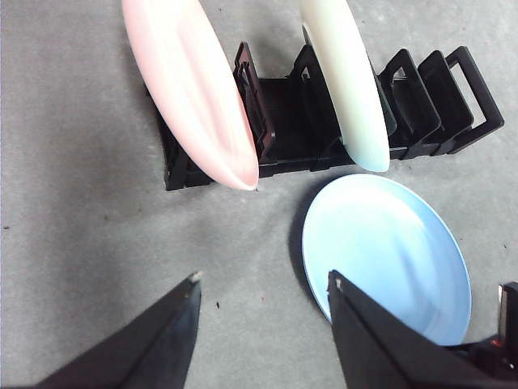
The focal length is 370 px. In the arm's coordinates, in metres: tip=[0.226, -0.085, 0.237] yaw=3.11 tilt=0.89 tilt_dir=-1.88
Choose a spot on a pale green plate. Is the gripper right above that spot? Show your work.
Pale green plate: at (348, 90)
Going straight down, the gripper lands at: (183, 348)
Offset right in the image ≈ 0.094 m
Offset up in the image ≈ 0.180 m
Image right, in the arm's axes = (cos(yaw), sin(yaw)) = (cos(3.11), sin(3.11)) = (-1.000, 0.032)
Image up, in the arm's axes = (-sin(yaw), cos(yaw)) = (-0.032, -1.000)
Move = offset right × image right + offset up × image up = 0.094 × (-1.000, 0.032) + 0.180 × (-0.032, -1.000) = (-0.100, -0.177) m
Goal = tip + move = (0.226, -0.085) + (-0.100, -0.177) = (0.126, -0.262) m
Length of the move = √((-0.100)² + (-0.177)²) = 0.203 m
Lined up (within 0.02 m)? 0.203 ≥ 0.02, so no
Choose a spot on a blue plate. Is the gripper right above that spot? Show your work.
Blue plate: at (388, 244)
Going straight down, the gripper lands at: (183, 348)
Offset right in the image ≈ 0.219 m
Offset up in the image ≈ 0.114 m
Image right, in the arm's axes = (cos(yaw), sin(yaw)) = (cos(3.11), sin(3.11)) = (-1.000, 0.032)
Image up, in the arm's axes = (-sin(yaw), cos(yaw)) = (-0.032, -1.000)
Move = offset right × image right + offset up × image up = 0.219 × (-1.000, 0.032) + 0.114 × (-0.032, -1.000) = (-0.223, -0.107) m
Goal = tip + move = (0.226, -0.085) + (-0.223, -0.107) = (0.003, -0.192) m
Length of the move = √((-0.223)² + (-0.107)²) = 0.247 m
Lined up (within 0.02 m)? 0.247 ≥ 0.02, so no
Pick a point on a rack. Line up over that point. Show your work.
Rack: at (283, 113)
Going straight down, the gripper lands at: (183, 348)
Offset right in the image ≈ 0.084 m
Offset up in the image ≈ 0.247 m
Image right, in the arm's axes = (cos(yaw), sin(yaw)) = (cos(3.11), sin(3.11)) = (-1.000, 0.032)
Image up, in the arm's axes = (-sin(yaw), cos(yaw)) = (-0.032, -1.000)
Move = offset right × image right + offset up × image up = 0.084 × (-1.000, 0.032) + 0.247 × (-0.032, -1.000) = (-0.092, -0.244) m
Goal = tip + move = (0.226, -0.085) + (-0.092, -0.244) = (0.134, -0.329) m
Length of the move = √((-0.092)² + (-0.244)²) = 0.261 m
Lined up already (within 0.02 m)? 0.261 ≥ 0.02, so no
